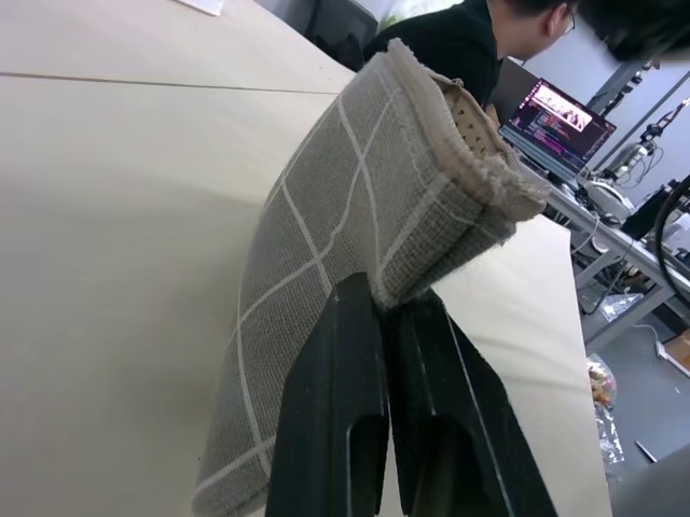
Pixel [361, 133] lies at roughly 121 mm from the camera.
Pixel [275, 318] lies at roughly 117 mm from the camera.
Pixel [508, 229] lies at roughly 67 mm from the camera.
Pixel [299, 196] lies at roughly 139 mm from the camera.
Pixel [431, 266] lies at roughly 70 mm from the camera.
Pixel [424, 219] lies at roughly 68 mm from the camera.
